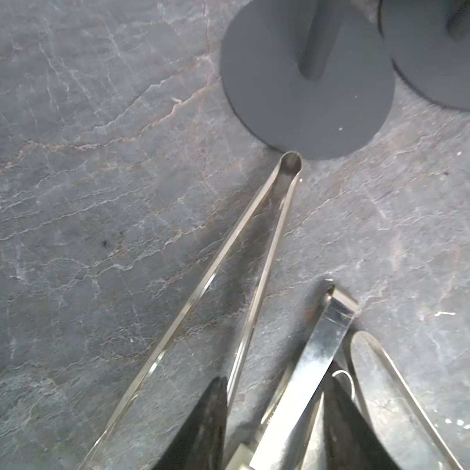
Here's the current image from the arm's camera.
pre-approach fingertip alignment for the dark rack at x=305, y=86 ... Right: 2.6 centimetres, then up: 9.4 centimetres
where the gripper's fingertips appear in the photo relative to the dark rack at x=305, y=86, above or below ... Below
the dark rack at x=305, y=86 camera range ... 20.8 centimetres
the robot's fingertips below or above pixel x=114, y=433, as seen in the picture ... Above
